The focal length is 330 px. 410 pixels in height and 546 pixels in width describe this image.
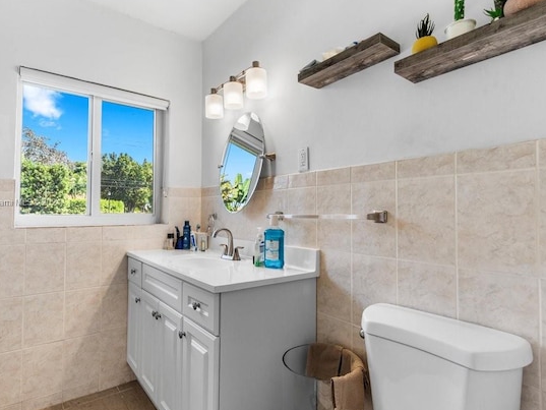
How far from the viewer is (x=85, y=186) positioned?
206 cm

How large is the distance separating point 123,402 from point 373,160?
6.39 feet

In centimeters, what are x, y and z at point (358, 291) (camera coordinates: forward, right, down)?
(135, 35, 35)

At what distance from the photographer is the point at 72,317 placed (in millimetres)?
1908

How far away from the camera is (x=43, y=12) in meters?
1.84

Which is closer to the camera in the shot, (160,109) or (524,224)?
(524,224)

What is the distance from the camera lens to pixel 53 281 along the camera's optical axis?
1.85m

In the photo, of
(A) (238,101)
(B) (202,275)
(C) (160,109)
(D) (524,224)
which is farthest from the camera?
(C) (160,109)

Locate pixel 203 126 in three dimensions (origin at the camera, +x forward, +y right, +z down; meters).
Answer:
(2.44, -0.53, -0.59)

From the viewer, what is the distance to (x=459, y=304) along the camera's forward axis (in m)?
1.08

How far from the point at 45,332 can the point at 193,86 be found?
189 cm

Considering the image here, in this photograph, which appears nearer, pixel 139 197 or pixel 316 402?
pixel 316 402

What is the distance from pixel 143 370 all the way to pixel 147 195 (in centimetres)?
114

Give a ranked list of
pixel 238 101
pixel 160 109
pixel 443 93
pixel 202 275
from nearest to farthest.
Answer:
pixel 443 93, pixel 202 275, pixel 238 101, pixel 160 109

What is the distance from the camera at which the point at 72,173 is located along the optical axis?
2019 millimetres

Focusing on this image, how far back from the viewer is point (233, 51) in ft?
7.07

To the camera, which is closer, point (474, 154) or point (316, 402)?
point (474, 154)

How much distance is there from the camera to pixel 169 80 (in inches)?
91.5

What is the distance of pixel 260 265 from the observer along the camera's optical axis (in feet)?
5.36

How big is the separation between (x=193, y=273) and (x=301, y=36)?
1.29 m

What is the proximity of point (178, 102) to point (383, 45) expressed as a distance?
1614mm

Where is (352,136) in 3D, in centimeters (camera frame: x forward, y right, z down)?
(141, 34, -29)

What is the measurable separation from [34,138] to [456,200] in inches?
87.1
